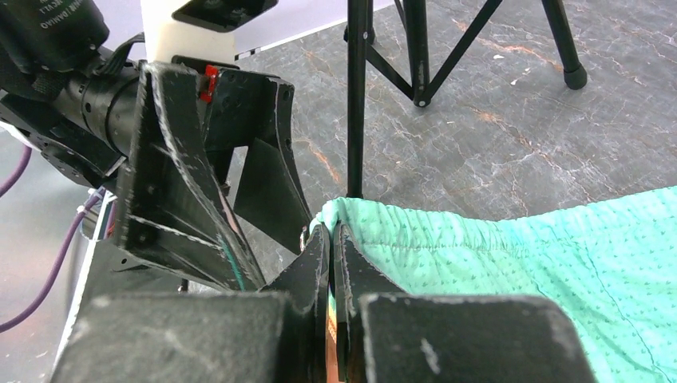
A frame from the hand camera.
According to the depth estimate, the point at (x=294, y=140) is 408 millimeters from the camera.
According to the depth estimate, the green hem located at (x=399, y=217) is 170 millimeters from the camera.
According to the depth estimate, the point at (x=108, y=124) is 199 millimeters from the camera.
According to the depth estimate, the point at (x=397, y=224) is 169 millimeters from the camera.
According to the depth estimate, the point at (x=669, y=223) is 231 millimeters from the camera.
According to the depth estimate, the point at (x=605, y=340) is 211 millimeters from the camera.
